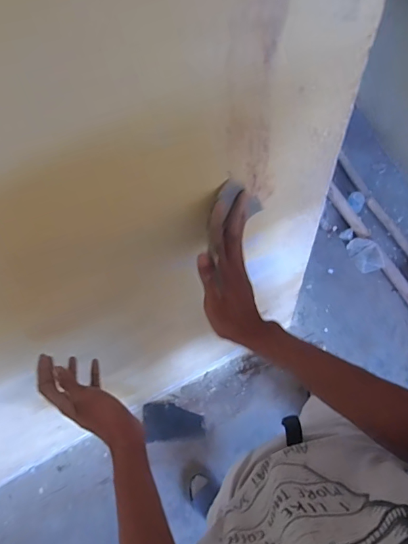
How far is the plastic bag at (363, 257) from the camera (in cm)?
172.2
